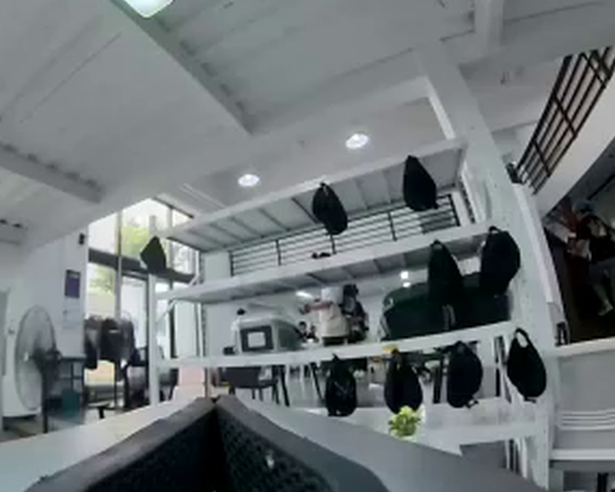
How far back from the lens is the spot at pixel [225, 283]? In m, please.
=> Close to 1.741 meters.
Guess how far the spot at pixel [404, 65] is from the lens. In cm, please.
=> It's roughly 220.2 centimeters from the lens.
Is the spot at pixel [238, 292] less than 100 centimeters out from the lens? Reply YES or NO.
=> NO
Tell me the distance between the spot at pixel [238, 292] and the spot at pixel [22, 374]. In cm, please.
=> Somewhere around 163.8 centimeters.
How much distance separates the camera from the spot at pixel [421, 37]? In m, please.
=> Approximately 2.114 meters.
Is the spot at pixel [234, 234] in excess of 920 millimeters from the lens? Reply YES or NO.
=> YES
